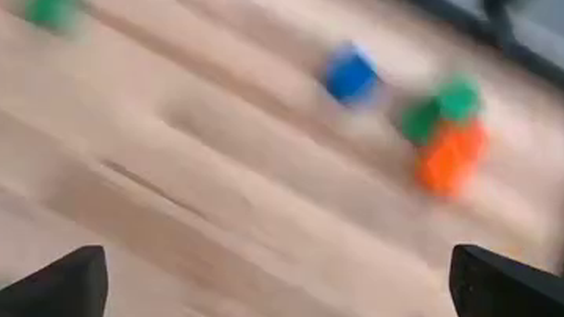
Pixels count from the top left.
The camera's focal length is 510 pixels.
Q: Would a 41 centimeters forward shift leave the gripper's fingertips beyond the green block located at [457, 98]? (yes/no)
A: yes
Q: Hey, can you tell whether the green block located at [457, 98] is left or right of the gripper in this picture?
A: right
